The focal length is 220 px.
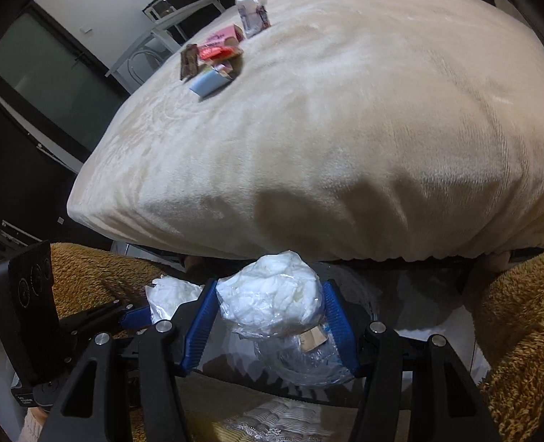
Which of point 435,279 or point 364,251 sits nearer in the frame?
point 364,251

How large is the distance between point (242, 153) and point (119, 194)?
19.2 centimetres

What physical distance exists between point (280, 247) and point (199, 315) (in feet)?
0.459

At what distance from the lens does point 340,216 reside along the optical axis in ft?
0.496

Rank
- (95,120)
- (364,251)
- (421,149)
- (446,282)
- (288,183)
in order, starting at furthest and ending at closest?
1. (95,120)
2. (446,282)
3. (364,251)
4. (288,183)
5. (421,149)

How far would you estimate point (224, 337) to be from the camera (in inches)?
23.51

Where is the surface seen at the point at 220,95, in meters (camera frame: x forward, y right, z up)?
(0.204, -0.054, 0.134)

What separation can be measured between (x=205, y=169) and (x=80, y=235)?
136.0 centimetres

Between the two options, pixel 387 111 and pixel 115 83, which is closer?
pixel 387 111

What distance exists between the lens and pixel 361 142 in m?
0.118

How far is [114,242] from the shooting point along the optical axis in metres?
1.197

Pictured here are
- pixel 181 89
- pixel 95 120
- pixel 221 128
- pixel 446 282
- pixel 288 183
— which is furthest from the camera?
pixel 95 120

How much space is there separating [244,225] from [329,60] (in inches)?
6.66

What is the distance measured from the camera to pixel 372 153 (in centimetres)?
11.6

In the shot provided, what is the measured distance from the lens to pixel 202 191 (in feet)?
0.575

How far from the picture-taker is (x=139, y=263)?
345 millimetres

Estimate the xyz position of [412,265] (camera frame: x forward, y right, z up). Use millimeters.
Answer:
(450, 342, -103)

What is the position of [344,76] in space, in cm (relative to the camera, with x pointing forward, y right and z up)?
(13.6, 5.6, 11.2)

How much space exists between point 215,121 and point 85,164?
0.541 metres

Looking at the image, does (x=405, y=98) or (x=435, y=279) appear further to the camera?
(x=435, y=279)

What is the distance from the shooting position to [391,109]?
110 millimetres

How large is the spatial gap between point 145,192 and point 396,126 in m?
0.236

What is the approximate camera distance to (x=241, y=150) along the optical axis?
0.515ft
